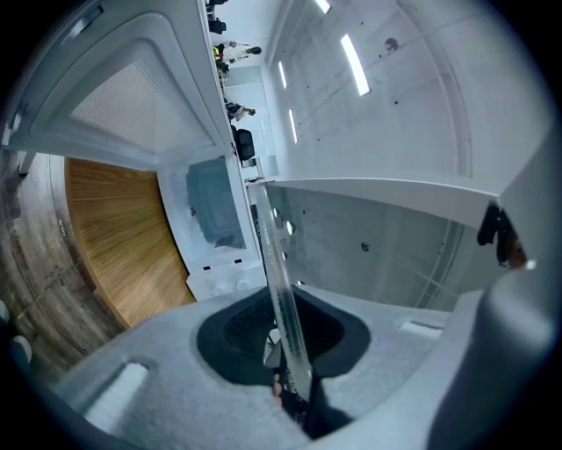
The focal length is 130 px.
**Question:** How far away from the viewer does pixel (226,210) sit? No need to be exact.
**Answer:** Maybe 366 millimetres.

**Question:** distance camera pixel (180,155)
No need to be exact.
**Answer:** About 279 millimetres from the camera.

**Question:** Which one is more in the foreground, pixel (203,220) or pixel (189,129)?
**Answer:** I'd say pixel (189,129).

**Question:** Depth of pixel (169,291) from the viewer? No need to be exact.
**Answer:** Maybe 269 millimetres.

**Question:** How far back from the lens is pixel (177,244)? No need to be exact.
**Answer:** About 341 millimetres from the camera.

